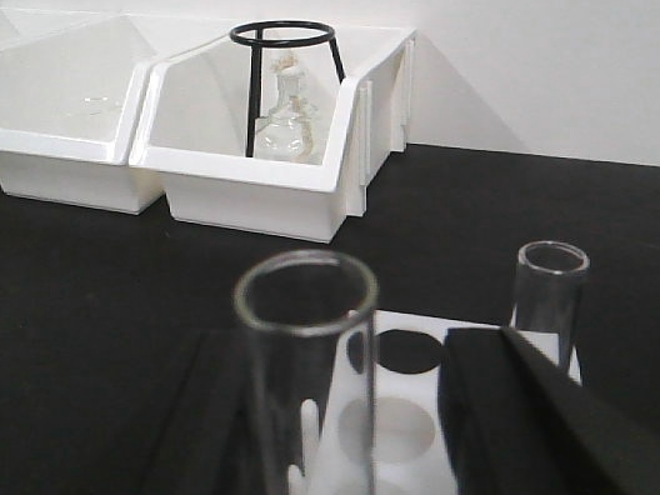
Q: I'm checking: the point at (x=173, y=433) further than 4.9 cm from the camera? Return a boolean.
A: True
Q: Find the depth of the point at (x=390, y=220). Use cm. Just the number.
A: 46.5
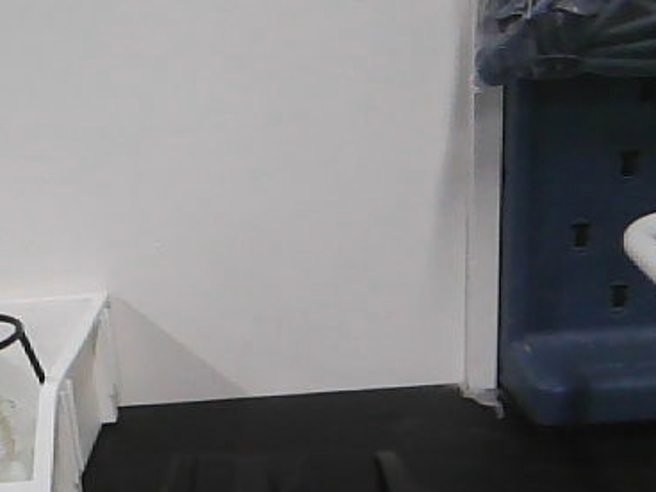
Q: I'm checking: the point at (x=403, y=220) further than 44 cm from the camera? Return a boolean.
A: True
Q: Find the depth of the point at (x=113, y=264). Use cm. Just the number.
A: 74.5
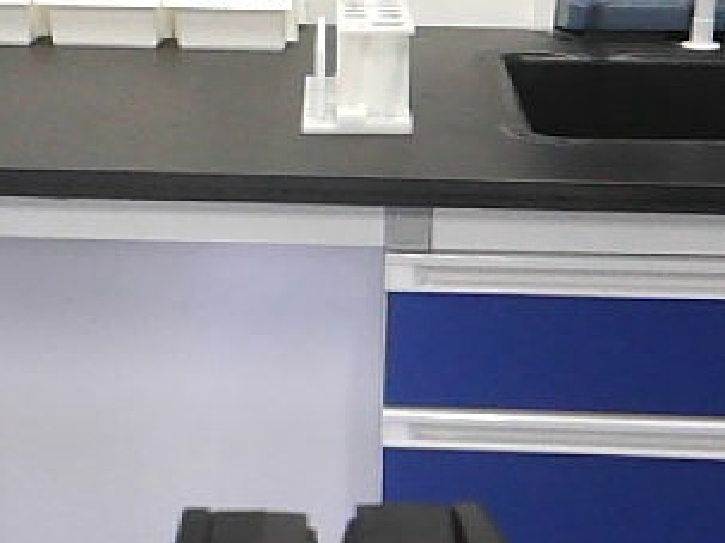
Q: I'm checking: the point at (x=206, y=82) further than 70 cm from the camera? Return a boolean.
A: True
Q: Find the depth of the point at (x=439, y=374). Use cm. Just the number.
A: 100.5
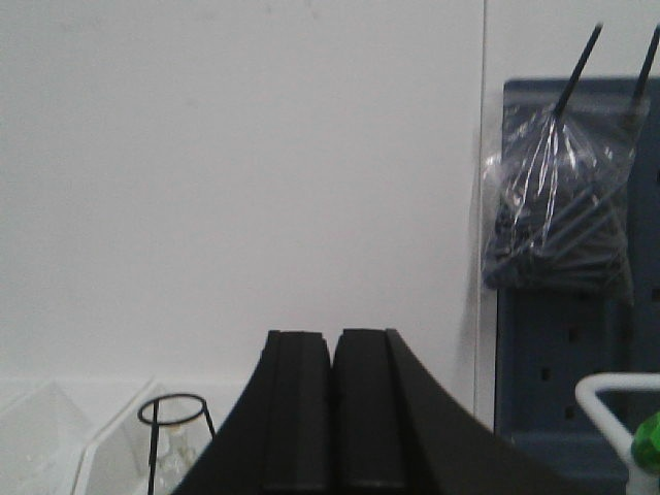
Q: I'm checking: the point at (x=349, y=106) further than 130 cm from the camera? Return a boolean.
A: False
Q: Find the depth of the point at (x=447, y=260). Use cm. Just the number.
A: 71.4
